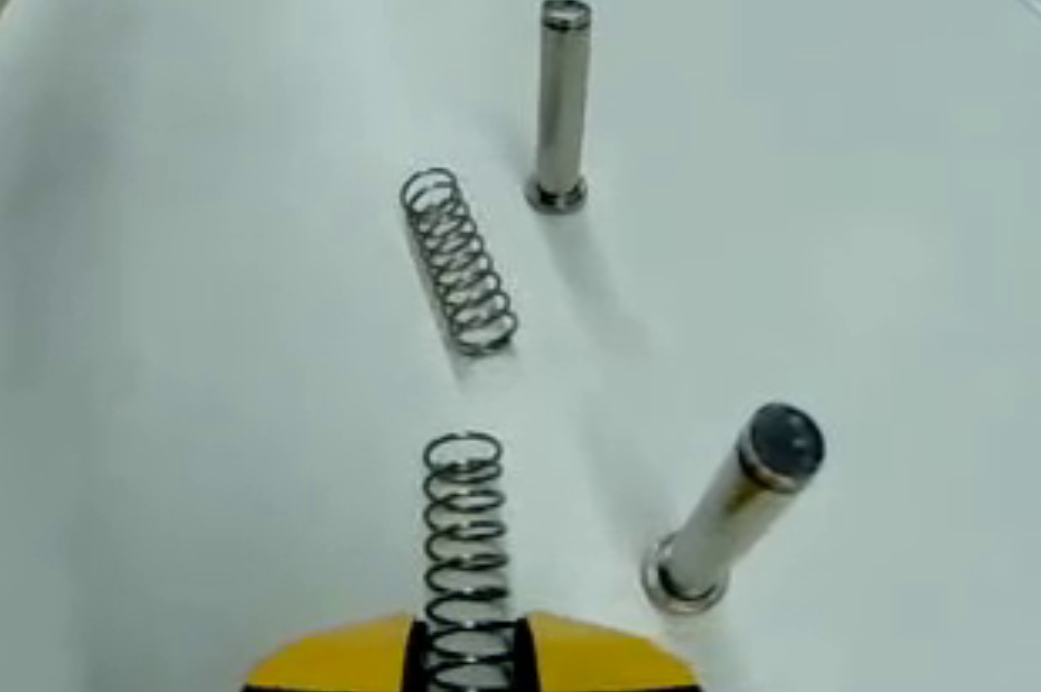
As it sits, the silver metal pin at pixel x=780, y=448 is 0.06 metres tall.
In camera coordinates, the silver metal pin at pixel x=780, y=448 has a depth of 0.08 metres.
